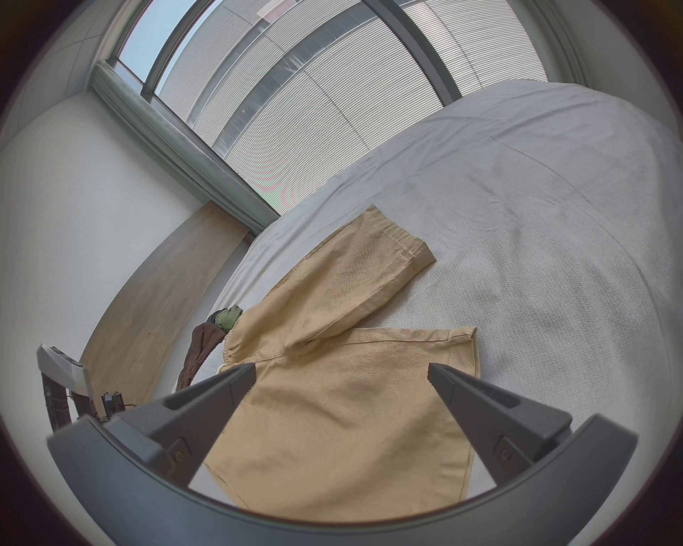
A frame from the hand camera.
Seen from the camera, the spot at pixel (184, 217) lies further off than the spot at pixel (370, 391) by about 0.862 metres.
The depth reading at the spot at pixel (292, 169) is 1.091 metres.
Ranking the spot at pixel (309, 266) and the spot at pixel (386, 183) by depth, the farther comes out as the spot at pixel (386, 183).
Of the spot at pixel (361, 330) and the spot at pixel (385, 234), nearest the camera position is the spot at pixel (361, 330).
